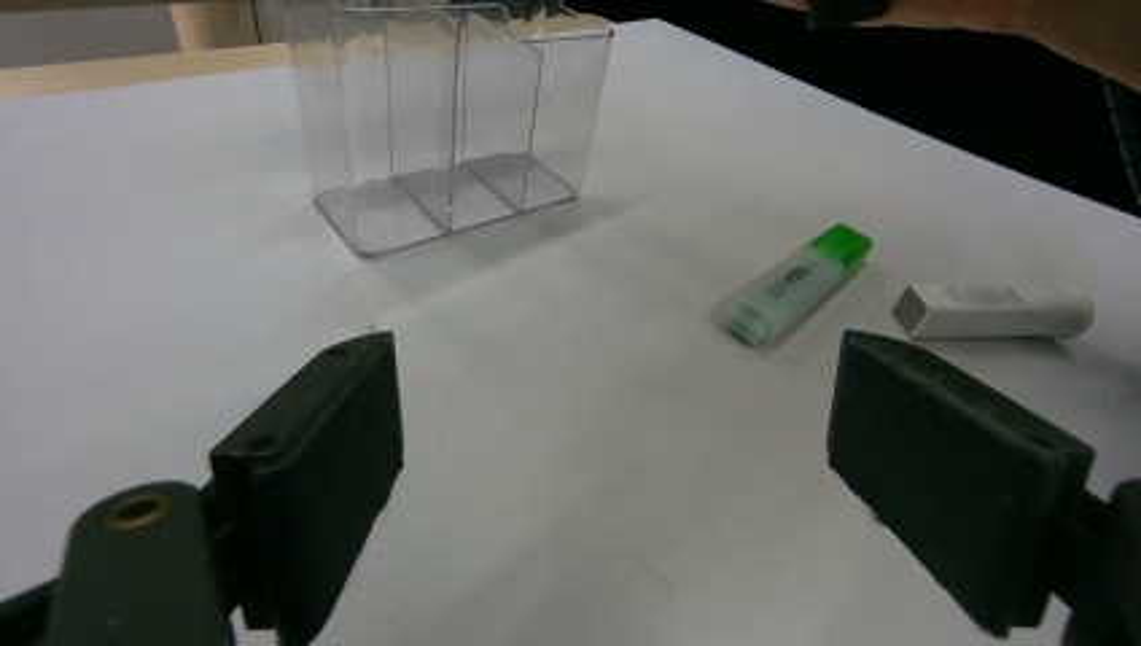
Query: How wide is the white marker at column 991, row 308, for grasping purposes?
Result: About 24mm.
Query: What's the depth to the white marker at column 991, row 308?
Result: About 263mm from the camera.
Query: How far into the scene is the green-capped highlighter at column 792, row 283, counting from the camera?
Result: Approximately 264mm.
Query: how long is the white marker at column 991, row 308 actually, not in the image
Result: 96mm end to end.
Query: The white marker at column 991, row 308 from the green-capped highlighter at column 792, row 283, distance?
Result: It comes to 91mm.
